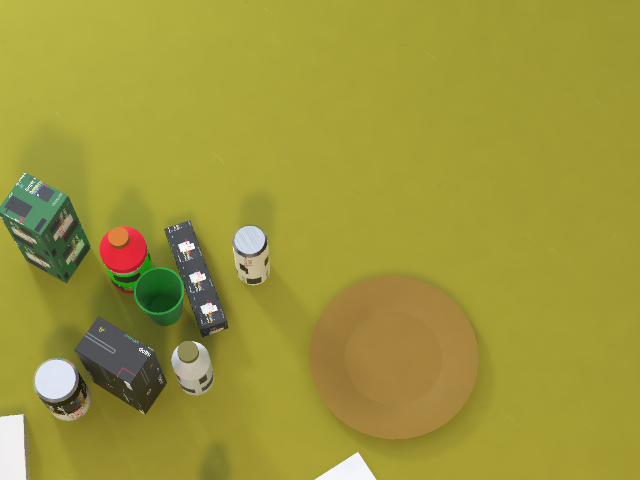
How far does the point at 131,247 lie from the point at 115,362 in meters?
0.194

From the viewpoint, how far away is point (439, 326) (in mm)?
2018

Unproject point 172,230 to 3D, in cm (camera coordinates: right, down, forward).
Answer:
(-23.1, -1.5, 204.1)

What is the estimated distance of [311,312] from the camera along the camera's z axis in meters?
2.033

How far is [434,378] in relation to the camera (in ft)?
6.535

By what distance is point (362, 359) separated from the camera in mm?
2002

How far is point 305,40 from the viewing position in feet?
7.243

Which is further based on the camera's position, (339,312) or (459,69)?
(459,69)

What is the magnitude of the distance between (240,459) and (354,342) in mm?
250

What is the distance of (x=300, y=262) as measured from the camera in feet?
6.769

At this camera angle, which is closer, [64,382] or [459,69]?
[64,382]

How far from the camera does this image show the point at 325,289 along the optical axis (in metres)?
2.047

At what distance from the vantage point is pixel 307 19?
2.222 m

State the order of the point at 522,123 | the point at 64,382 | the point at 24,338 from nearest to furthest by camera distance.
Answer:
the point at 64,382
the point at 24,338
the point at 522,123

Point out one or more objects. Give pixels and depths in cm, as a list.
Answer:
- can (251,254): 192.5 cm
- bottle (193,368): 187.7 cm

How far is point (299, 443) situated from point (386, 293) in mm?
270

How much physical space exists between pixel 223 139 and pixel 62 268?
346 mm

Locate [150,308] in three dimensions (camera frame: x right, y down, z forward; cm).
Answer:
(-26.4, 10.7, 203.0)
